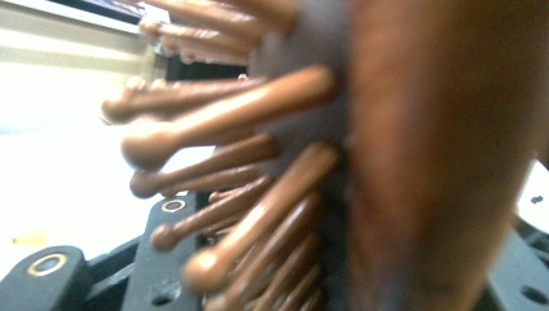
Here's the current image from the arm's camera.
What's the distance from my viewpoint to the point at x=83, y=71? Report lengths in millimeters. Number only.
1439
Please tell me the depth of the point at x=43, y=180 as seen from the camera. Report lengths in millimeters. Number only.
339
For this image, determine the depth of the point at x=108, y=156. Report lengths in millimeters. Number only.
431
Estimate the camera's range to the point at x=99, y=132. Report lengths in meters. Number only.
0.49
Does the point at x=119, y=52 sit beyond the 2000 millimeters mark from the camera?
No
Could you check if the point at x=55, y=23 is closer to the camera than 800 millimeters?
No
